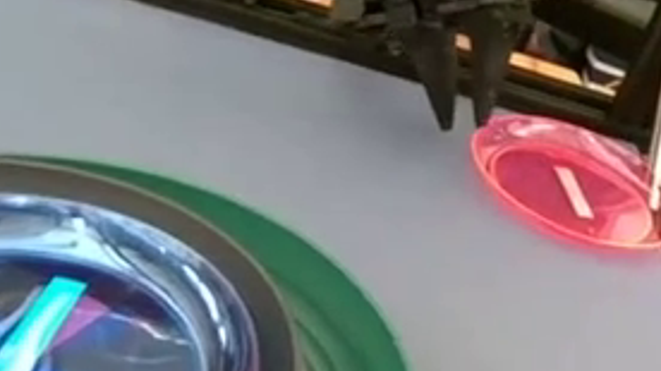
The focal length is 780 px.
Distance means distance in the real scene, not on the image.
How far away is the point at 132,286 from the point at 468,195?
26.4 cm

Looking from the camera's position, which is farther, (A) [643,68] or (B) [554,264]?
(A) [643,68]

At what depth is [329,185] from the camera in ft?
1.540

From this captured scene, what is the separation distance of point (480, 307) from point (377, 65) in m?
0.295

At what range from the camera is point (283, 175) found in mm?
468

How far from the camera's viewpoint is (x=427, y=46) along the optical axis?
1.756 ft

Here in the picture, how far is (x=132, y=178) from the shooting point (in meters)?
0.346

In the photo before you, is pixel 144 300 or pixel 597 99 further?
pixel 597 99

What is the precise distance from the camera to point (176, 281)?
303 mm

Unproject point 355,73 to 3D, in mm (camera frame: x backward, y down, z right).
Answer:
(-630, -87, 22)

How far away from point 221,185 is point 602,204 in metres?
0.268

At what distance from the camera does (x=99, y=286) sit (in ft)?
0.978

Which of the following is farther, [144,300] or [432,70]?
[432,70]

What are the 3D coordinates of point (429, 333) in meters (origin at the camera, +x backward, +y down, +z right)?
(-0.371, 0.072, 0.049)

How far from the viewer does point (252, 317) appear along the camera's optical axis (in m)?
0.288

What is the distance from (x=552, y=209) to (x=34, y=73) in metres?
0.333

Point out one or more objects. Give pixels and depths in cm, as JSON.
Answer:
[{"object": "large dark green plate", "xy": [341, 331], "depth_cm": 30.7}]

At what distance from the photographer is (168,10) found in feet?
2.087
